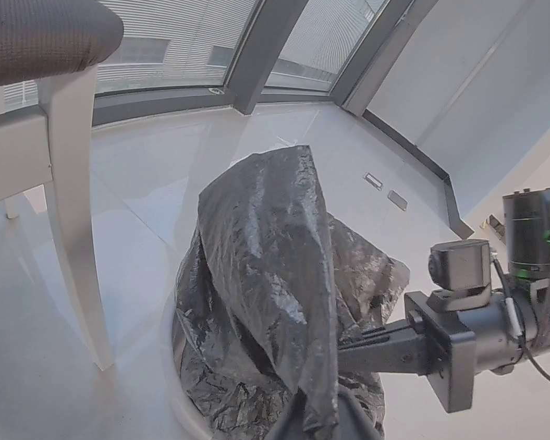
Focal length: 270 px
How far is the surface at (437, 108) away from the surface at (474, 50)? No need to be exact. My estimate is 2 feet.
Would you say the surface at (391, 119) lies more than 4 feet from where the camera is? yes
Next, the distance between the surface at (398, 86) and the surface at (472, 23). No need to be exact. 3 feet
Could you work out the distance between the surface at (415, 85) and the surface at (450, 37)? No need to be exact. That's roughly 2 feet.
Tell me the distance from the viewpoint to the surface at (437, 108). No need to be exact. Maybe 7 feet.
Would the surface at (450, 37) be more than 4 feet from the camera in this shot? yes
Is the surface at (398, 86) less than 12 feet out from the lens? yes
